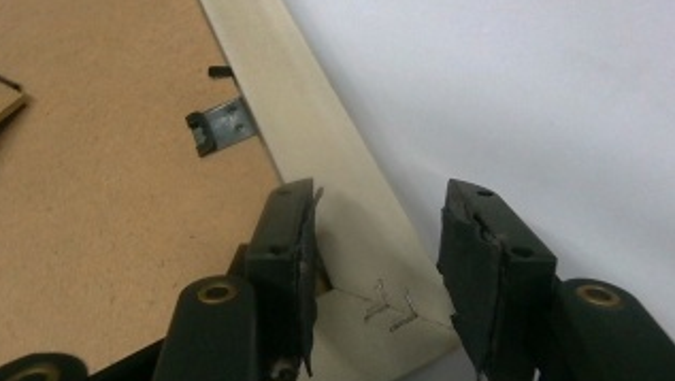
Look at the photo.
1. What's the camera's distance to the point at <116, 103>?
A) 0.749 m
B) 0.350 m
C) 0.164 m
C
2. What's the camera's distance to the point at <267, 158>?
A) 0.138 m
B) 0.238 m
A
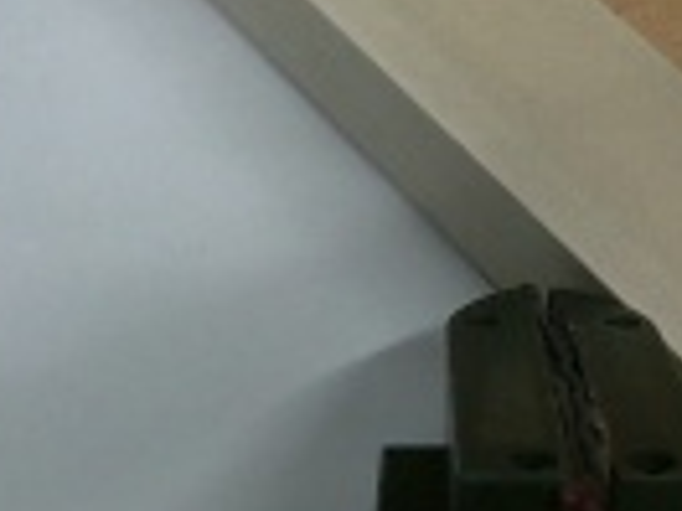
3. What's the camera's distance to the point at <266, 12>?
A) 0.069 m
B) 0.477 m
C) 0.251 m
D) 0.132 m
D
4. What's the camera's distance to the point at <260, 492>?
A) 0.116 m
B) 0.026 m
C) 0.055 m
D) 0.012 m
A
